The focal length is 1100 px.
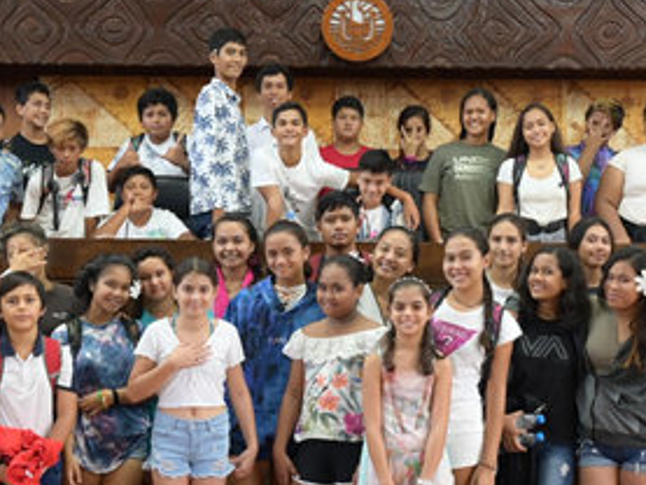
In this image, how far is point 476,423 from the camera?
3.50 metres

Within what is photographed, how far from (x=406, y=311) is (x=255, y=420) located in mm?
727

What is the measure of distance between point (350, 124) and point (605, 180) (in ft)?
3.89

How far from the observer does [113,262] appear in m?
3.66

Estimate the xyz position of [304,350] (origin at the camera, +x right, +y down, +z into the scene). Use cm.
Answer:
(-6, 35, 354)

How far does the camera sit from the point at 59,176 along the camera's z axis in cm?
508

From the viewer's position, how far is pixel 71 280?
4.52 meters

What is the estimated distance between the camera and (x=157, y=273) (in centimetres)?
374

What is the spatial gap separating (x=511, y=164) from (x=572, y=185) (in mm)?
284

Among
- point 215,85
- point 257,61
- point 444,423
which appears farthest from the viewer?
point 257,61

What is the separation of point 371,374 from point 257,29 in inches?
162

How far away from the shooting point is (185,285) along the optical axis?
3.49 meters

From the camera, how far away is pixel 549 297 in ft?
12.2

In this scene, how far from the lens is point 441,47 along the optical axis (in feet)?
23.4

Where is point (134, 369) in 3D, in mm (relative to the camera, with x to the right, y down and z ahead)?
(-623, 419, 3585)

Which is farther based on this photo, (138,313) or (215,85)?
(215,85)

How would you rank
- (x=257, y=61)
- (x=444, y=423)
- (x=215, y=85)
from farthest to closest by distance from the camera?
(x=257, y=61), (x=215, y=85), (x=444, y=423)

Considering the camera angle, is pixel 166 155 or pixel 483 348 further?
pixel 166 155

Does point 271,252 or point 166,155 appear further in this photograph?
point 166,155

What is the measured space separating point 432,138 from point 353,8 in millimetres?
1095

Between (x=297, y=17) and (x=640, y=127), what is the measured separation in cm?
241

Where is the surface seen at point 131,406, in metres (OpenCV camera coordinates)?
(-0.65, 0.55, 3.66)

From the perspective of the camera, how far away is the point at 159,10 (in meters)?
7.01
